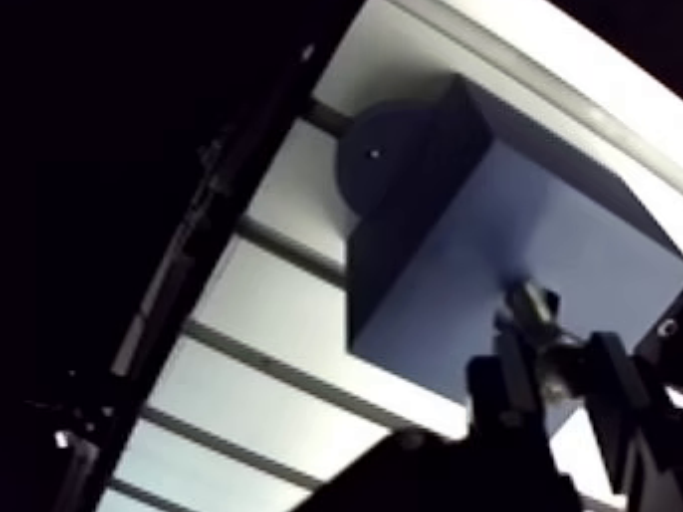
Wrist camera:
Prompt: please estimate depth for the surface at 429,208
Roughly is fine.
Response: approx. 21 cm

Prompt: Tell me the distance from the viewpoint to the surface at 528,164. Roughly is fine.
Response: approx. 19 cm

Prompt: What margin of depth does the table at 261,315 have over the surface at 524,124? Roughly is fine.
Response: approx. 6 cm

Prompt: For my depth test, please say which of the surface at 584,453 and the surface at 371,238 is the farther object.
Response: the surface at 584,453

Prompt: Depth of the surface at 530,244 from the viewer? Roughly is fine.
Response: approx. 20 cm

